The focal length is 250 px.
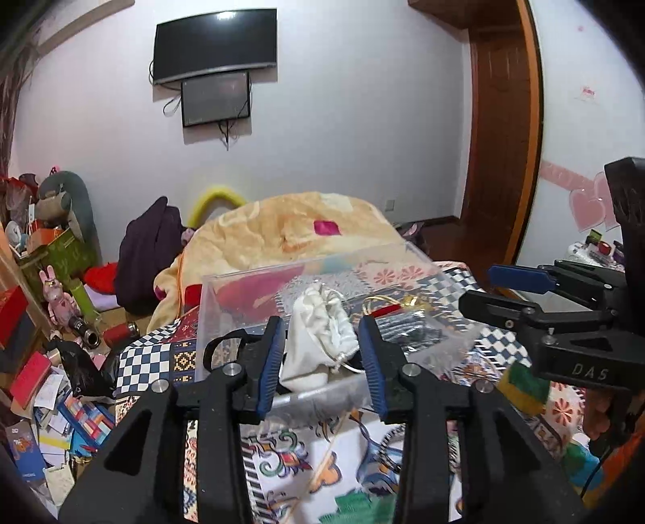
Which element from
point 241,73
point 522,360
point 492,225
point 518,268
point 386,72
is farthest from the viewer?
point 492,225

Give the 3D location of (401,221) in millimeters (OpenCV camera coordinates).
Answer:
(680, -333, 2066)

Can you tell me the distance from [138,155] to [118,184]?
8.97 inches

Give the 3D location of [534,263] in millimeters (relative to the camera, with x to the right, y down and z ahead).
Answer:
(1183, 18, 1009)

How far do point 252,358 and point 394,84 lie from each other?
6.448ft

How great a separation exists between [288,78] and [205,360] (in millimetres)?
1577

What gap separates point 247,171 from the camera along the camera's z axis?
4.631ft

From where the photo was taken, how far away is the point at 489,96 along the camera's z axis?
1.417 m

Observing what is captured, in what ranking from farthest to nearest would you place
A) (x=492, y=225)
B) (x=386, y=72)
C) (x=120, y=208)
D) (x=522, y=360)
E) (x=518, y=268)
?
(x=492, y=225)
(x=386, y=72)
(x=120, y=208)
(x=522, y=360)
(x=518, y=268)

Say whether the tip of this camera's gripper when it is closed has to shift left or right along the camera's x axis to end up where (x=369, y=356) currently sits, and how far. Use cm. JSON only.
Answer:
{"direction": "right", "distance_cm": 1.9}

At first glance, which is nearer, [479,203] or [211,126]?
[211,126]

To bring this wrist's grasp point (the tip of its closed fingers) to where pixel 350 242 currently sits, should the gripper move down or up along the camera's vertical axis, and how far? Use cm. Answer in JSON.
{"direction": "up", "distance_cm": 8.6}

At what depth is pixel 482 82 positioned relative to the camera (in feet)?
4.653

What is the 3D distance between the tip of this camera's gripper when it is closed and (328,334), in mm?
72

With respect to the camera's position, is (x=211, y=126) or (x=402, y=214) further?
(x=402, y=214)

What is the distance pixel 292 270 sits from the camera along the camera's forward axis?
11.40 inches

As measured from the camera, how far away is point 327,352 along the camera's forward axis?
0.189 meters

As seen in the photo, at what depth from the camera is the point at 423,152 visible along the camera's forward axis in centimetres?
179.8

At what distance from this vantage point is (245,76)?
1054 mm

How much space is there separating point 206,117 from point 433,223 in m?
2.083

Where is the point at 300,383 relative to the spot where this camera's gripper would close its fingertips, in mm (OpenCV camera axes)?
(-17, 60, 42)

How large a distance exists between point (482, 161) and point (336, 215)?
182.4 cm

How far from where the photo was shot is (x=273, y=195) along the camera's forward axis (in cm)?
154.8

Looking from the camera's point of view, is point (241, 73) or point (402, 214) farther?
point (402, 214)

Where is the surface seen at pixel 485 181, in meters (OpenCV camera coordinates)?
(1.453, -0.708, 1.795)

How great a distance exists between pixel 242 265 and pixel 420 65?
198.8cm

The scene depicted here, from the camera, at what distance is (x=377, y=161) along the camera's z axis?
1695mm
